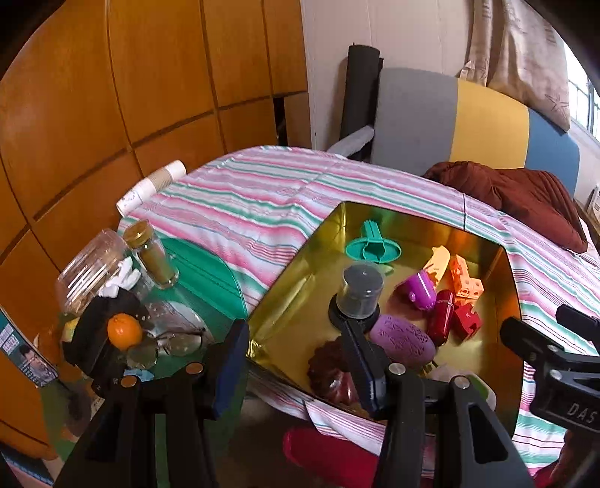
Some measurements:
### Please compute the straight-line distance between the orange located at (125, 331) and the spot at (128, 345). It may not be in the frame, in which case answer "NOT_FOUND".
19 mm

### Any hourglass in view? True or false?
false

